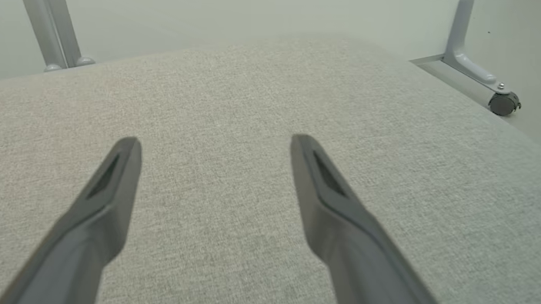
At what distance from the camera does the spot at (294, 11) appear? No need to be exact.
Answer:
83 centimeters
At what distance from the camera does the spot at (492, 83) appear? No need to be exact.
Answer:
105 centimeters
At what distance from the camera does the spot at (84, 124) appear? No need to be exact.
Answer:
30 centimeters
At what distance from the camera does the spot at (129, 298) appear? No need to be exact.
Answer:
20 centimeters
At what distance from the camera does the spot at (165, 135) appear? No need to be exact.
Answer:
30 centimeters
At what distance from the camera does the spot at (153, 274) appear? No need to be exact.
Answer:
21 centimeters
